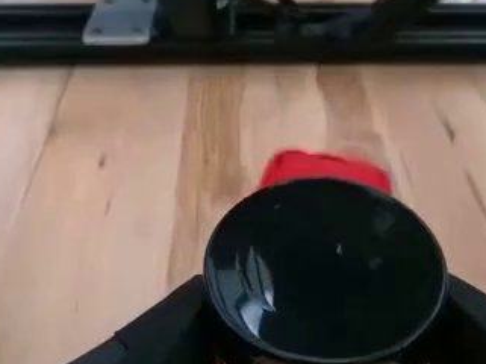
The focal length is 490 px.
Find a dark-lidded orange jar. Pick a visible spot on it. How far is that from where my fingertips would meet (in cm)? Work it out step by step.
Where the fingertips would meet: pixel (323, 294), depth ≈ 11.0 cm
Dark-lidded orange jar: pixel (326, 273), depth ≈ 8.7 cm
Forward = object depth − fingertip depth = 8.7 − 11.0 = -2.3 cm
Right of the fingertips ≈ -0.2 cm
Down from the fingertips ≈ -0.8 cm
Distance = √(forward² + right² + down²) = √((-2.3)² + (-0.2)² + (-0.8)²) = 2.4 cm
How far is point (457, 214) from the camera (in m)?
0.289
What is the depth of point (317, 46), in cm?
39.6
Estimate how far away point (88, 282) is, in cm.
24.8
